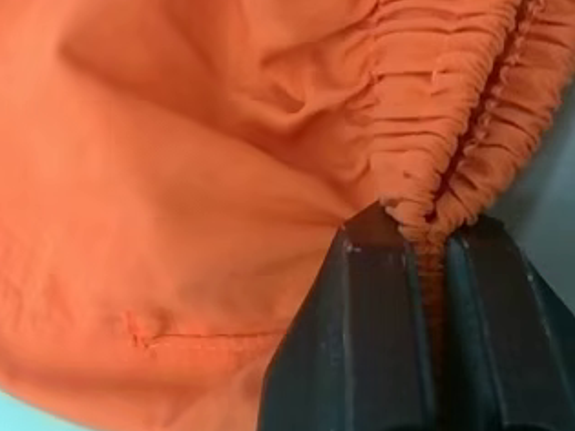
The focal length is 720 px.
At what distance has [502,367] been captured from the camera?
6.5 cm

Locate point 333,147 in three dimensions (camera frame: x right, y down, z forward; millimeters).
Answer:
(6, -10, 100)

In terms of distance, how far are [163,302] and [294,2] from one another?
0.047m

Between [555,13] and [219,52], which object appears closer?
[555,13]

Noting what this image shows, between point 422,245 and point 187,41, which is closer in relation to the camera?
point 422,245

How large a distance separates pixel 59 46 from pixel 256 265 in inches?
1.79

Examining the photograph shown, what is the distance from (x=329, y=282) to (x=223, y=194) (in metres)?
0.031

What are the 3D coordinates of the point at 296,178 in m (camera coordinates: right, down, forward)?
(0.001, -0.005, 0.101)

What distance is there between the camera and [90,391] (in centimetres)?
11.5

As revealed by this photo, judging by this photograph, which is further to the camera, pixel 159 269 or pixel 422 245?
pixel 159 269

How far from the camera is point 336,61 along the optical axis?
0.328 ft

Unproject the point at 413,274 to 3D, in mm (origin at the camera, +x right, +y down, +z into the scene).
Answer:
(13, 6, 74)

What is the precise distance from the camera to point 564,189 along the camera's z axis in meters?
0.095

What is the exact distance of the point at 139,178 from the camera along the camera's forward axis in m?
0.104

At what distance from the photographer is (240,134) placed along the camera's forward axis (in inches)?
4.18

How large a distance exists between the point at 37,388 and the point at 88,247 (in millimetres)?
27

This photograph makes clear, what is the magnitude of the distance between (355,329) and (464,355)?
11 mm

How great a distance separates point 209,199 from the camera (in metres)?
0.102

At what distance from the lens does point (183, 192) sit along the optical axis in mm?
103

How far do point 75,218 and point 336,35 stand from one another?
5.0 centimetres

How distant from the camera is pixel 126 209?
10.6 centimetres
